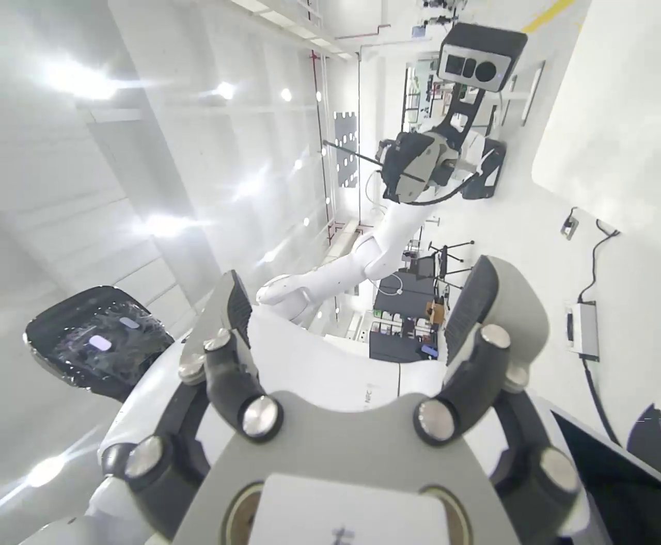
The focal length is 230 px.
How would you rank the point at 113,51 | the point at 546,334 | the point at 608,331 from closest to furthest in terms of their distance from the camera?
the point at 546,334 → the point at 608,331 → the point at 113,51

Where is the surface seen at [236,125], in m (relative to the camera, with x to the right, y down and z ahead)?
(-2.413, -2.734, 4.854)

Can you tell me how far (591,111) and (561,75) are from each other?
2060mm

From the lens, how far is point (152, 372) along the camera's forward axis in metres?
0.347

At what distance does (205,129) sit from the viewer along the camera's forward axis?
14.260ft

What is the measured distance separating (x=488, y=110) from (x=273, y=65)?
5.091 m

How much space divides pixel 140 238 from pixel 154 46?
9.768 feet

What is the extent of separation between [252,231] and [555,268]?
5.526 metres

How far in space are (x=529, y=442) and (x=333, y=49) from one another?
27.315 feet

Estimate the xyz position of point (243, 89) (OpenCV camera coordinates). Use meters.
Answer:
(-2.266, -3.519, 4.875)

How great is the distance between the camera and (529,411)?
0.065 m

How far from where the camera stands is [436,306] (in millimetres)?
4708

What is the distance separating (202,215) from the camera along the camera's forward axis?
4.486 meters

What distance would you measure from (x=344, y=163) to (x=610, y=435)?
7.999 meters

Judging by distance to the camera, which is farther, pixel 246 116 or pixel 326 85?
pixel 326 85

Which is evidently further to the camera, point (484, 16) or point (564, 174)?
point (484, 16)

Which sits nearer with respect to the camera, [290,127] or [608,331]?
[608,331]

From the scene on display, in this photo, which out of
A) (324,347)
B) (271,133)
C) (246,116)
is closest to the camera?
(324,347)

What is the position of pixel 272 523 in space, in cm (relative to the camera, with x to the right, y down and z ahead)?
(-1.4, 5.0, 4.3)

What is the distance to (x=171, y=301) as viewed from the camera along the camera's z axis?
4260 mm

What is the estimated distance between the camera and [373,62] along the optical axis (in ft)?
20.772

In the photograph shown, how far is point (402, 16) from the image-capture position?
5428 mm

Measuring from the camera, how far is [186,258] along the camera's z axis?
4.336 meters
